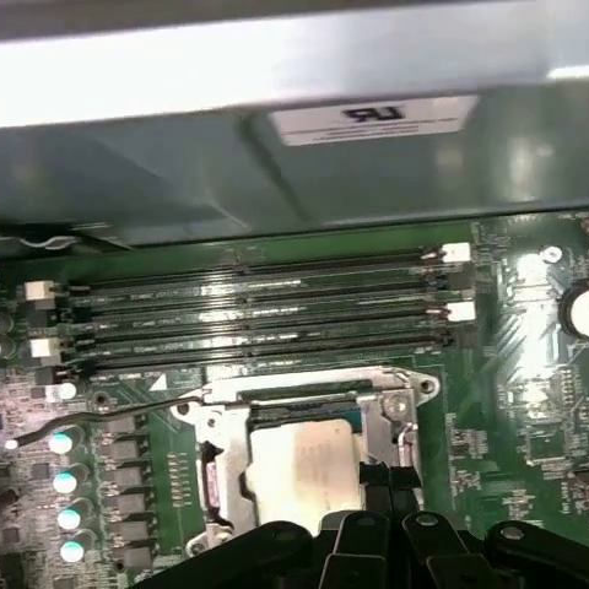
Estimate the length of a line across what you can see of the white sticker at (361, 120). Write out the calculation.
Actual size ~ 3.1 cm
Opposite edges: (276, 128), (470, 112)
Size in the image = sqrt((470 - 276)**2 + (128 - 112)**2) = 195 px
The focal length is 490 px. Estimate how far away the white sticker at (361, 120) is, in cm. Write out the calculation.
Depth = focal length * actual size / size in the image = 490 * 3.1 / 195 = 7.8 cm
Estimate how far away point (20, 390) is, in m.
0.190
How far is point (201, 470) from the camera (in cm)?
18.4
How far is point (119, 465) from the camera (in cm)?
18.8
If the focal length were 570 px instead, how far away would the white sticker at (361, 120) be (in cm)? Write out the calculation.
Depth = focal length * actual size / size in the image = 570 * 3.1 / 195 = 9.1 cm
